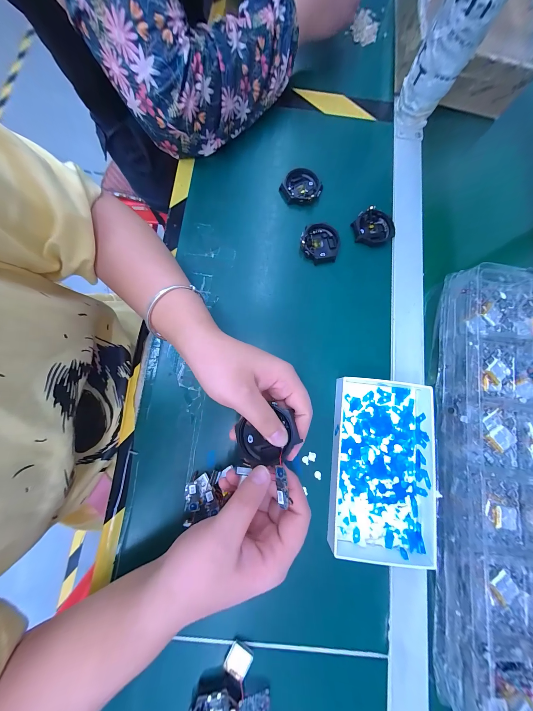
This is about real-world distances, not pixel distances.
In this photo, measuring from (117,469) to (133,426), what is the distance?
0.047 m

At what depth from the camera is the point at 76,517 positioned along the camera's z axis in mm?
323

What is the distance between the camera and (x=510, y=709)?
191 mm

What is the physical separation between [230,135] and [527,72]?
1.365 feet

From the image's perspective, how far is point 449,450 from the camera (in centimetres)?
25.9

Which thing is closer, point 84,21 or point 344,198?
point 84,21

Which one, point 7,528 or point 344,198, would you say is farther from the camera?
point 344,198

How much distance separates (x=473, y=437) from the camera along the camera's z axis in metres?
0.246

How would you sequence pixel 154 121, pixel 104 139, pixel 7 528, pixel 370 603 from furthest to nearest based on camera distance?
1. pixel 104 139
2. pixel 154 121
3. pixel 370 603
4. pixel 7 528

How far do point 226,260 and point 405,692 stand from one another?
19.54 inches

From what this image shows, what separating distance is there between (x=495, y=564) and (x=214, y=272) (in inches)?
16.63

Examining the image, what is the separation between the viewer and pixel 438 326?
293 millimetres

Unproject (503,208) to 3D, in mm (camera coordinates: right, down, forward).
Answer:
(1225, -759, 1188)

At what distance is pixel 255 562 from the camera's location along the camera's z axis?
0.152 metres

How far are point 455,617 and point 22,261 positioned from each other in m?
0.509

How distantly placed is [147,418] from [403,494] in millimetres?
293

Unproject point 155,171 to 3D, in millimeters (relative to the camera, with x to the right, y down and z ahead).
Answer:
(-242, -401, 502)

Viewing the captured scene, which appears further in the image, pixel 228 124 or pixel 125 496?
pixel 228 124

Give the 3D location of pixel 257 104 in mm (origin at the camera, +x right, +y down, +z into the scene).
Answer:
(-13, -347, 319)

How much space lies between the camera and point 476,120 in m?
0.385

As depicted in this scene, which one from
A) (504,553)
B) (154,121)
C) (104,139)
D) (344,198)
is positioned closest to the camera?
(504,553)

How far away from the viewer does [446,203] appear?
1.209 meters

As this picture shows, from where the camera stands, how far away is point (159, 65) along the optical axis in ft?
0.776
